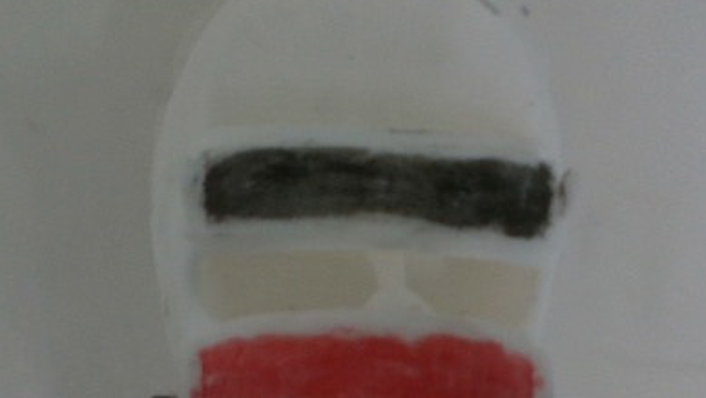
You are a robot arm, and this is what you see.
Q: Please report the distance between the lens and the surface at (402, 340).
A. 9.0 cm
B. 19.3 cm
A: A
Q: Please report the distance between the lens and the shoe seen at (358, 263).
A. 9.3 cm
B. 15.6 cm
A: A
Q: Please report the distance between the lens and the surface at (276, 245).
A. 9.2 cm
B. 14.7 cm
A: A
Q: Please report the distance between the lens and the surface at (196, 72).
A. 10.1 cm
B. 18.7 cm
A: A
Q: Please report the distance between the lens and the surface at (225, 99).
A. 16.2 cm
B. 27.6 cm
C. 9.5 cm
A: C
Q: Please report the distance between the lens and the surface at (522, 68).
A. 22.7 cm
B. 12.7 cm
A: B
